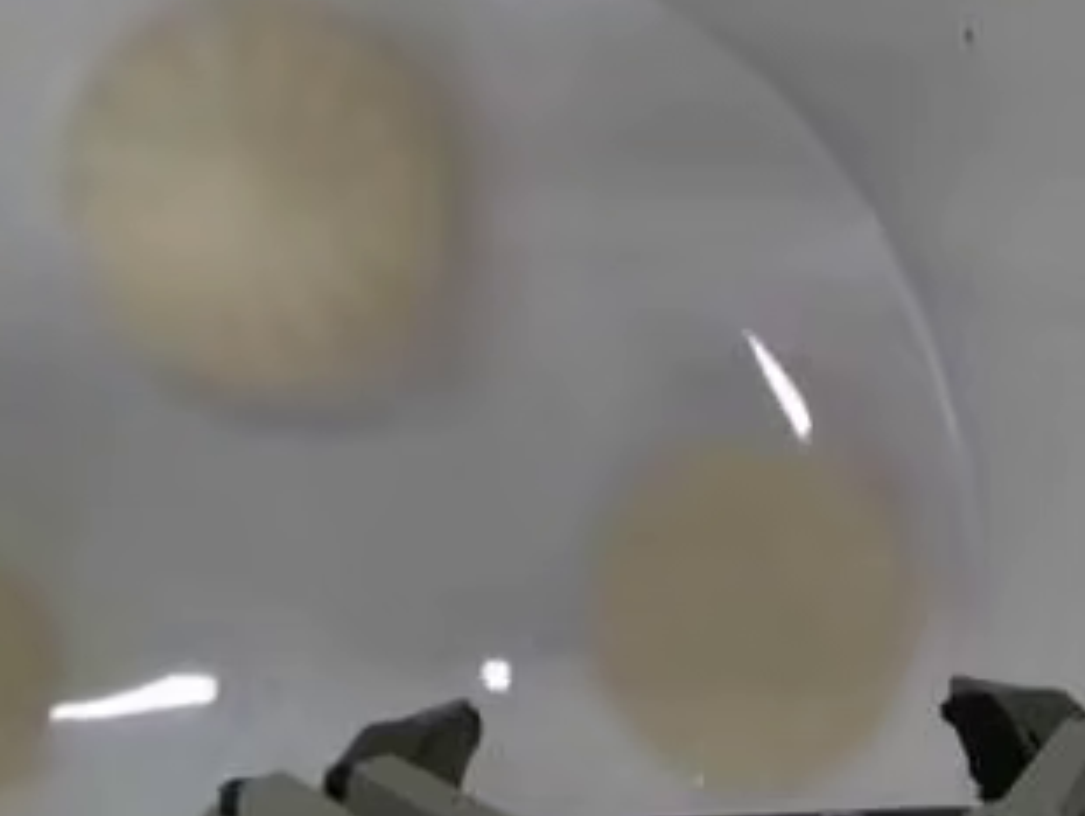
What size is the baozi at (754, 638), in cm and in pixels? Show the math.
Physical span ≈ 8.6 cm
Edge pixels: (754, 450), (754, 786)
Apparent span = 786 - 450 = 336 px
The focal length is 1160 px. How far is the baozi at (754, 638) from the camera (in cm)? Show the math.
Distance = focal length * physical span / apparent span = 1160 * 8.6 / 336 = 29.7 cm
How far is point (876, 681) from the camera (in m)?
0.30
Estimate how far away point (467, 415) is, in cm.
27.2
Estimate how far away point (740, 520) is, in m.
0.29
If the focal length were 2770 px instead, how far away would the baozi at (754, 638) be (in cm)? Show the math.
Distance = focal length * physical span / apparent span = 2770 * 8.6 / 336 = 70.9 cm
